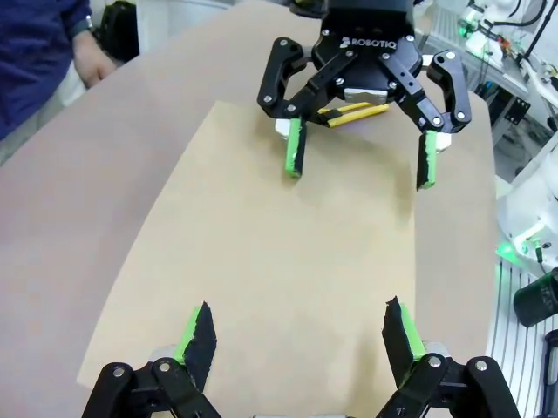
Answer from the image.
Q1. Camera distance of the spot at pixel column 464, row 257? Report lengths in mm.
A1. 323 mm

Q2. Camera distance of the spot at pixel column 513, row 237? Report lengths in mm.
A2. 512 mm

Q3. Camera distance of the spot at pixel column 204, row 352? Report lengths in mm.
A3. 117 mm

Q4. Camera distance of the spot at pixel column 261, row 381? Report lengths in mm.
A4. 141 mm

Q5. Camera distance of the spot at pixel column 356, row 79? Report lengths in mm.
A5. 208 mm

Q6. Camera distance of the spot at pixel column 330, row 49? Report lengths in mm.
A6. 212 mm

